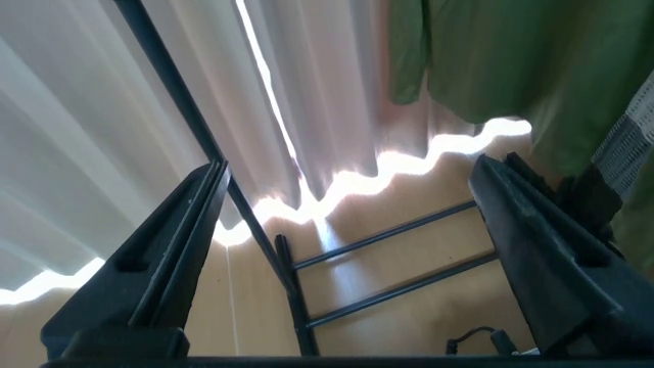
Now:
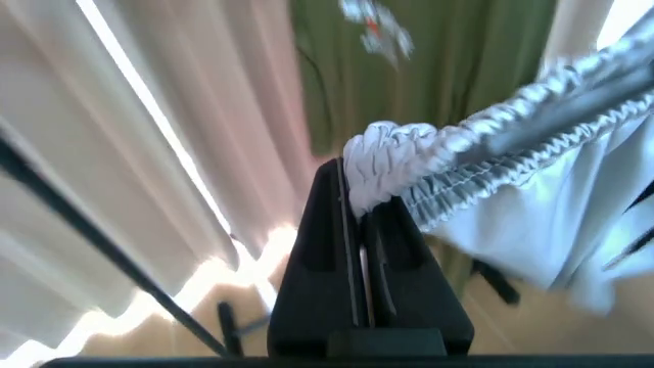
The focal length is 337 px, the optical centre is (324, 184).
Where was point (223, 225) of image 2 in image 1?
[291, 155]
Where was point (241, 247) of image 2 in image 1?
[304, 185]
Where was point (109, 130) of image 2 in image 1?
[192, 25]
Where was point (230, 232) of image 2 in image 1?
[297, 166]
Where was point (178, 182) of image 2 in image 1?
[254, 97]
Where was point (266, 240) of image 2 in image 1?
[330, 181]
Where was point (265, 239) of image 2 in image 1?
[329, 180]
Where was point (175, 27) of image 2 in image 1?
out of view
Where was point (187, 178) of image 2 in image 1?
[264, 93]
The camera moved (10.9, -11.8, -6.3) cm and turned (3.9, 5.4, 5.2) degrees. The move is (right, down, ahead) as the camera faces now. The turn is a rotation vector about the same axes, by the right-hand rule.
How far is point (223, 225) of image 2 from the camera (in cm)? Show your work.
Same point in image 1: (291, 155)
Lens distortion: small
With the camera's turn undone = (291, 155) rotated by (-3.9, -5.4, -5.2) degrees = (257, 182)
Disparity in y = 182 − 225 = -43 px
Pixels from centre = 182 − 184 = -2 px
Depth = (focal length × move down − pixels from centre × move ahead) ÷ disparity = (337 × (-11.8) − (-2) × (-6.3)) ÷ (-43) = (-3976.6 − 12.6) ÷ (-43) = -3989.2 ÷ (-43) = 92.8 cm
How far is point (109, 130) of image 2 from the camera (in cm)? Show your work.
Same point in image 1: (192, 25)
Lens distortion: small
With the camera's turn undone = (192, 25) rotated by (-3.9, -5.4, -5.2) degrees = (145, 60)
Disparity in y = 60 − 130 = -70 px
Pixels from centre = 60 − 184 = -124 px
Depth = (focal length × move down − pixels from centre × move ahead) ÷ disparity = (337 × (-11.8) − (-124) × (-6.3)) ÷ (-70) = (-3976.6 − 781.2) ÷ (-70) = -4757.8 ÷ (-70) = 68.0 cm
